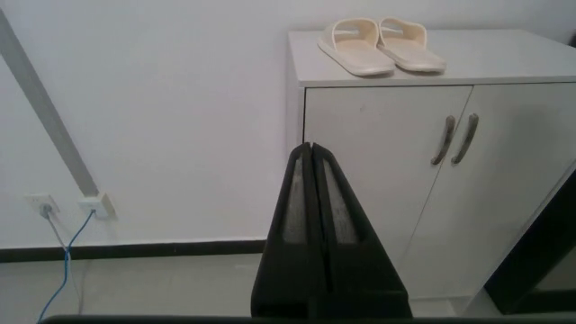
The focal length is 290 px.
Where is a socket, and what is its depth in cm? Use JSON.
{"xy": [96, 202], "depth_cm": 92.8}
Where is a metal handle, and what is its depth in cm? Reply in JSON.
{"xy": [451, 121], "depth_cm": 50.6}
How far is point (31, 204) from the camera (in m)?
0.949
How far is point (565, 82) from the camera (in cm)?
49.7
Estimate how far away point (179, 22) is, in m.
0.675
